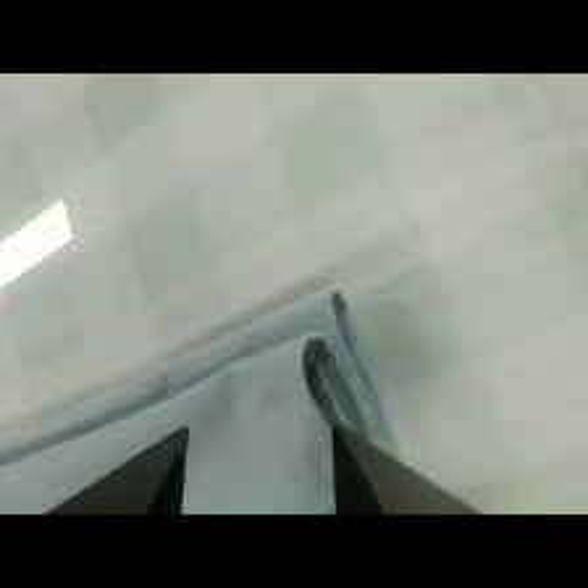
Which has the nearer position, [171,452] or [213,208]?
[171,452]

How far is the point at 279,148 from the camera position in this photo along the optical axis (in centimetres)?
23.6

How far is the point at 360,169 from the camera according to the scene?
0.723ft

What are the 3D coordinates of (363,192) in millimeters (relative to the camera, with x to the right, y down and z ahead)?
(40, -49, 220)

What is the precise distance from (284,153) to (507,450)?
134 mm

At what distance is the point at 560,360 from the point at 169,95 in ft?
0.628

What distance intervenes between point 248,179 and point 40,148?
0.407 feet

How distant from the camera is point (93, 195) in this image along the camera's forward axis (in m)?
0.283

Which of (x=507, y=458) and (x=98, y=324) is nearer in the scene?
(x=507, y=458)

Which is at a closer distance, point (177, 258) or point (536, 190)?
point (536, 190)

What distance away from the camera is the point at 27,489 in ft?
0.935

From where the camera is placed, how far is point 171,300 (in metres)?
0.257

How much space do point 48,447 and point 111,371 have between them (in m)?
0.051

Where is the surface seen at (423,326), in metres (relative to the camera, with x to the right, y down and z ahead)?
(0.058, 0.000, 0.207)

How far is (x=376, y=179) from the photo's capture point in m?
0.217

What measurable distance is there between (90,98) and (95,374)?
0.436 feet

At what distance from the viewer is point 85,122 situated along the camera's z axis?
290 mm

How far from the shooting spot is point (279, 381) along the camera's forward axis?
0.235 m

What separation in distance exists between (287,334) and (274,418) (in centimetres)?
3.3

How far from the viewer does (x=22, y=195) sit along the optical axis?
0.304 metres

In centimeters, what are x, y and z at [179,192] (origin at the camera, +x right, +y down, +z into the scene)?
(-3.2, -5.8, 25.9)
